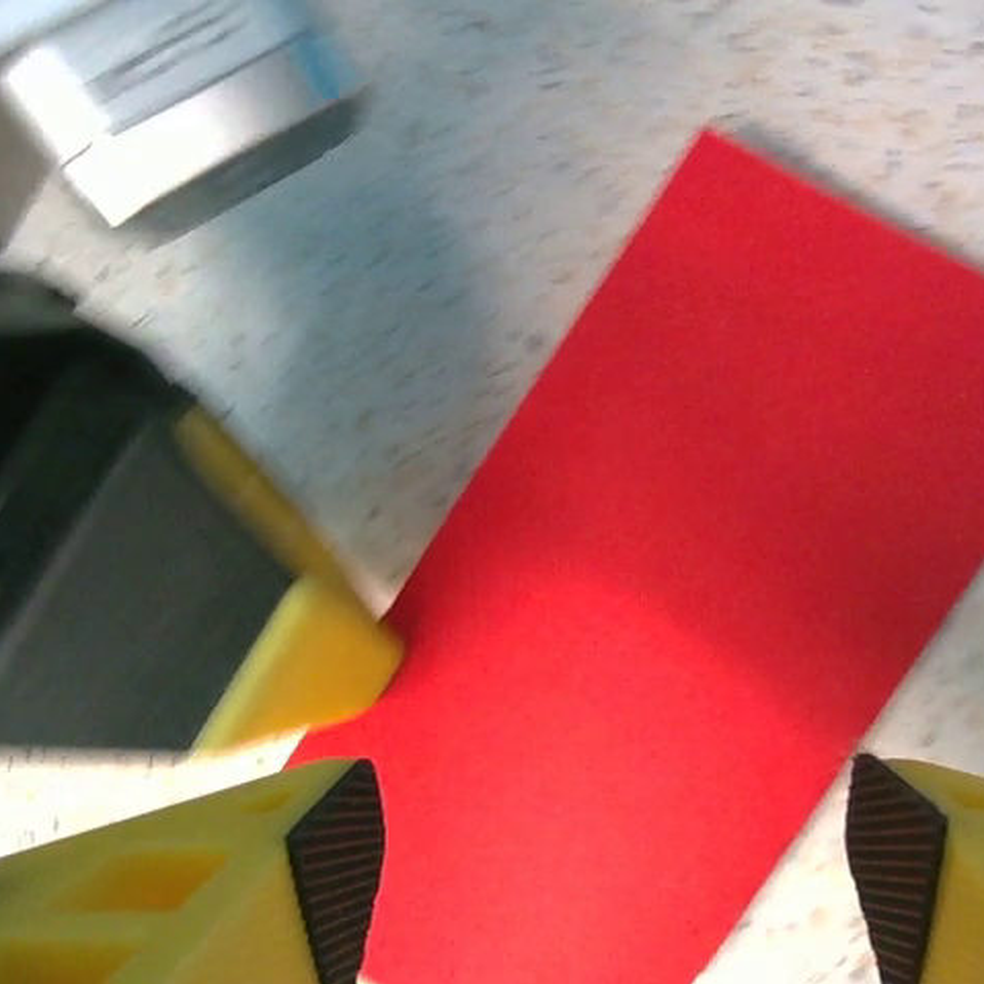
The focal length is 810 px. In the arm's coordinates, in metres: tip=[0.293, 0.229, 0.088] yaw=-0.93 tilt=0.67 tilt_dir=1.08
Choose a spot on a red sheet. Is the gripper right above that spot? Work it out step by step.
Red sheet: at (781, 440)
Spot straight below the gripper: (739, 716)
Gap right in the image ≈ 0.011 m
Gap up in the image ≈ 0.058 m
Image right, in the arm's axes = (cos(yaw), sin(yaw)) = (cos(-0.93), sin(-0.93)) = (0.598, -0.802)
Image up, in the arm's axes = (-sin(yaw), cos(yaw)) = (0.802, 0.598)
Move = gap right × image right + gap up × image up = 0.011 × (0.598, -0.802) + 0.058 × (0.802, 0.598) = (0.053, 0.026) m
Target = tip + move = (0.293, 0.229) + (0.053, 0.026) = (0.346, 0.255) m
Distance to move = √(0.053² + 0.026²) = 0.059 m
Lined up (within 0.02 m)? 0.059 ≥ 0.02, so no
